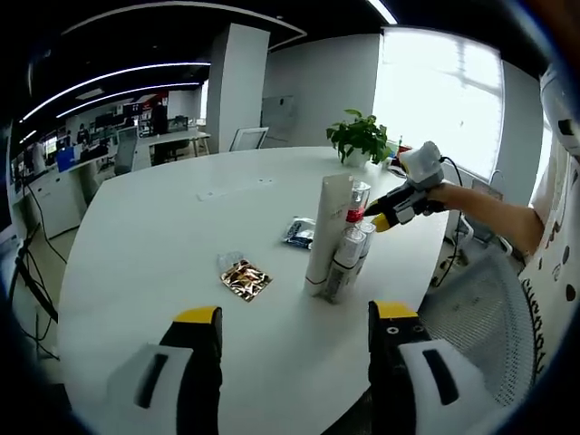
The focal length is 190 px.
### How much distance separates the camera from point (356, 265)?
Point (356, 265) sits 24.3 cm from the camera.

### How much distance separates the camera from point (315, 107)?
Point (315, 107) sits 264.8 cm from the camera.

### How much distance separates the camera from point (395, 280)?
Point (395, 280) sits 31.1 cm from the camera.

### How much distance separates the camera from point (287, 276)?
Point (287, 276) sits 30.8 cm from the camera.

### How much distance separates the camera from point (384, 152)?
Point (384, 152) sits 96.4 cm from the camera.

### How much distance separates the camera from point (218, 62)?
Point (218, 62) sits 199.0 cm from the camera.

